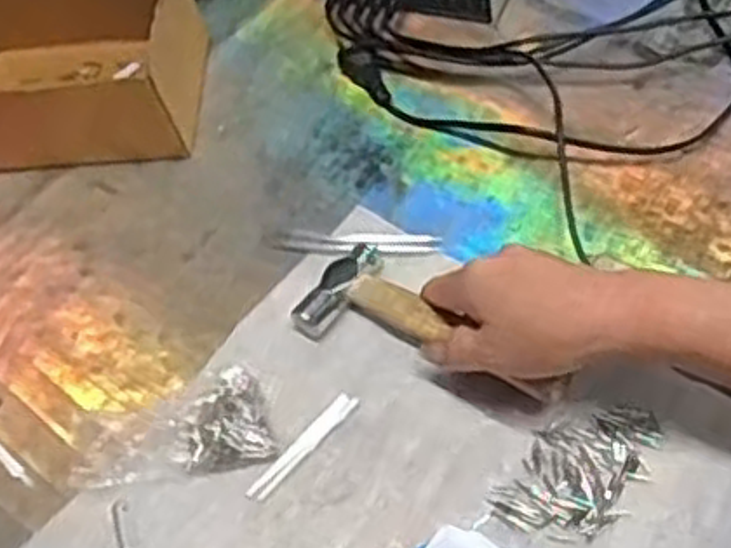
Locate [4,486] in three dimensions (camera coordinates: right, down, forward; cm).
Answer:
(-18.2, 11.0, 55.8)

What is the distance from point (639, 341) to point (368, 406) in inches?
6.35

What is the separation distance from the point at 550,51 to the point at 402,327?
8.12 inches

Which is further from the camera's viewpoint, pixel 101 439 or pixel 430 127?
pixel 430 127

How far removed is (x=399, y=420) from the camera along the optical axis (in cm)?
53.0

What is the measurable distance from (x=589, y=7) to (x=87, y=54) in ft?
1.099

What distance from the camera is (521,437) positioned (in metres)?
0.512

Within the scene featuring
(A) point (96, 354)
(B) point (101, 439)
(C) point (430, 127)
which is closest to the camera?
(B) point (101, 439)

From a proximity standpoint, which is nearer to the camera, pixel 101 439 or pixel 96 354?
pixel 101 439

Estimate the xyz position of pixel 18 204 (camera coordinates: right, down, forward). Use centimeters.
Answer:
(-20.6, -4.0, 67.1)

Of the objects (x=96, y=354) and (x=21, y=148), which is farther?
(x=21, y=148)

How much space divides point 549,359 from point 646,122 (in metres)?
0.221

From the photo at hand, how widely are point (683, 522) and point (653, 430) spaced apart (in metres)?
0.052

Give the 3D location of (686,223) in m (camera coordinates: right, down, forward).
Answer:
(0.184, -0.030, 0.568)

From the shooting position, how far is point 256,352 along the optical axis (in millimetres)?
570

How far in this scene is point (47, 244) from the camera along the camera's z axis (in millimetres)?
650

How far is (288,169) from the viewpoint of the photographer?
0.652 meters

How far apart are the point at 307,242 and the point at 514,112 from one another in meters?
0.155

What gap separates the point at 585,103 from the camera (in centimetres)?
62.8

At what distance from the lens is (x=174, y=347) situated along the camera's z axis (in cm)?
58.0

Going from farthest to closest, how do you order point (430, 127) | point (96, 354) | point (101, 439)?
point (430, 127) > point (96, 354) > point (101, 439)

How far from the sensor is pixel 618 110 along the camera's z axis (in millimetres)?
626

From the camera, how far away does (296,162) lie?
2.141 feet
